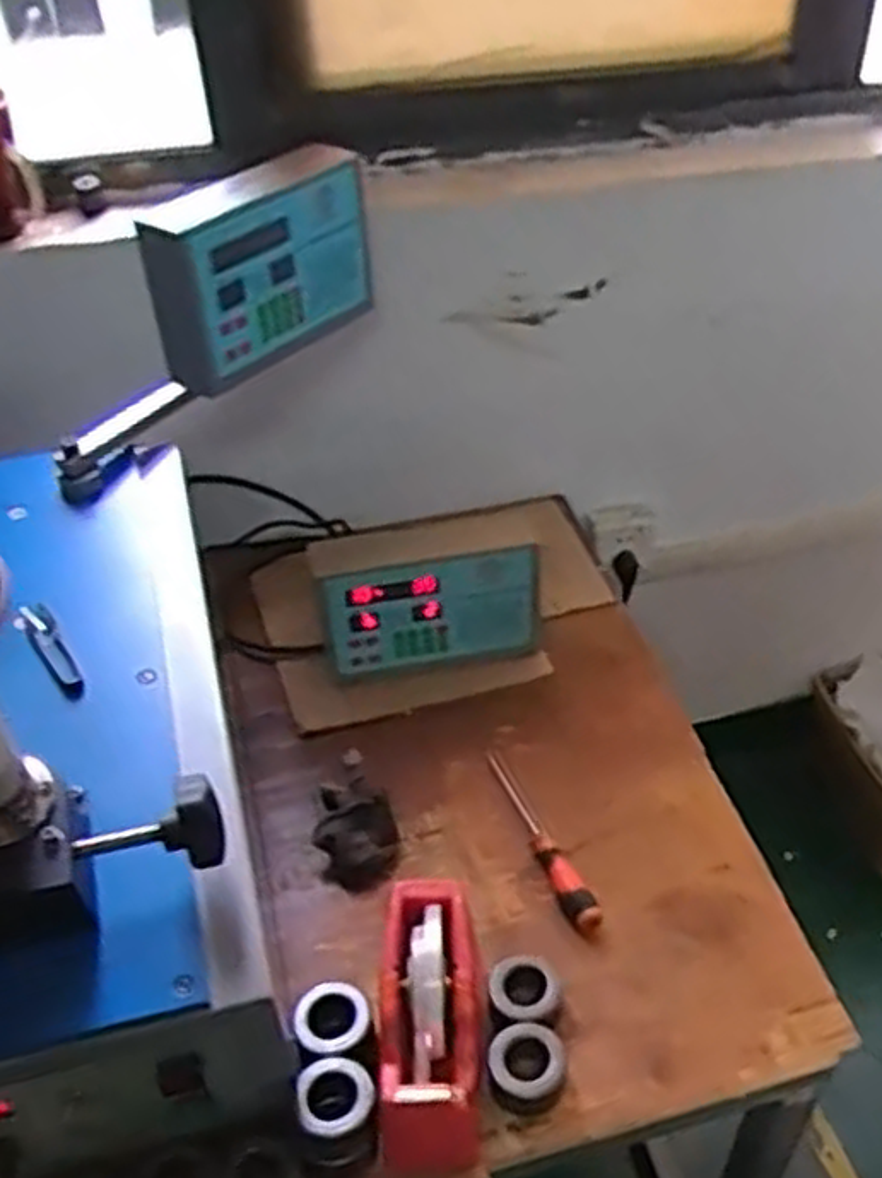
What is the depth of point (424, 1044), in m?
0.83
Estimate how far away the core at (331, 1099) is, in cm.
82.3
